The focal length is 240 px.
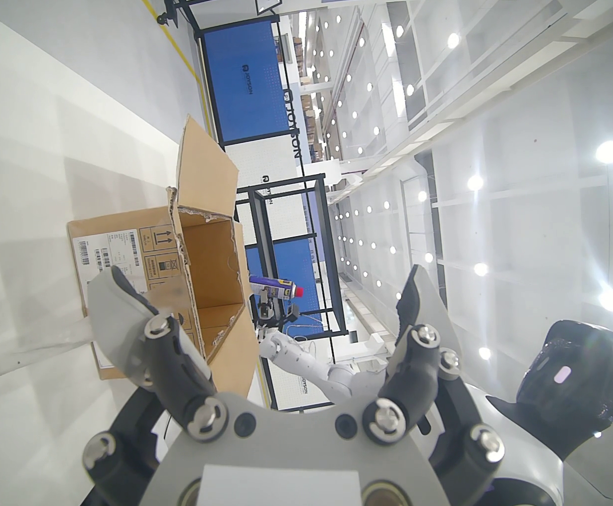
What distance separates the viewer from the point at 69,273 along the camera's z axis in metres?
0.294

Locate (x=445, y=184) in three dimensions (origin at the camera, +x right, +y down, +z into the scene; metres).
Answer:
(2.788, -1.366, 4.804)

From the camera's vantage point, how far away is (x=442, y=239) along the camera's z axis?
5.005 meters

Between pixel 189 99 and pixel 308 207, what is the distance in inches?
72.16

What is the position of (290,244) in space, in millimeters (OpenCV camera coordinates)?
(-225, -112, 3301)

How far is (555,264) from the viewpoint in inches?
134.54

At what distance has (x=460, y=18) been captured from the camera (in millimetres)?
3386

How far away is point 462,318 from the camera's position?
188.43 inches

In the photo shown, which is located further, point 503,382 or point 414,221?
point 414,221

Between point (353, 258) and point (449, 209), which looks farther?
point (353, 258)

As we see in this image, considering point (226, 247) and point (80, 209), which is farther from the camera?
point (226, 247)

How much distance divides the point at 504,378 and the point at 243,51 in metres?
6.729

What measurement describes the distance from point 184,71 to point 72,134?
2.950 m

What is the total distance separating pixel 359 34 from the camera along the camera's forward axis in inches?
180.40

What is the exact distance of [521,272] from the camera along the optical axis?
3842mm

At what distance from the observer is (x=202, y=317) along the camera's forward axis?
0.538 meters

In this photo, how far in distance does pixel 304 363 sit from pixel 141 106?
2.012 metres

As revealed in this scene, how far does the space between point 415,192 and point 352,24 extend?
351.0 cm

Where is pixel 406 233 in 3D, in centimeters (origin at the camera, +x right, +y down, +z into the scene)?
(236.4, -45.0, 569.3)

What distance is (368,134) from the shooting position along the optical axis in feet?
19.186

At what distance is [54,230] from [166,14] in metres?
2.910

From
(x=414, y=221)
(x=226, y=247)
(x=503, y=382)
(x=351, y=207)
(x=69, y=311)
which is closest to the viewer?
(x=69, y=311)

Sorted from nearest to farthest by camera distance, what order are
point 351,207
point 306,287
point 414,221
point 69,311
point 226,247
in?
1. point 69,311
2. point 226,247
3. point 306,287
4. point 414,221
5. point 351,207
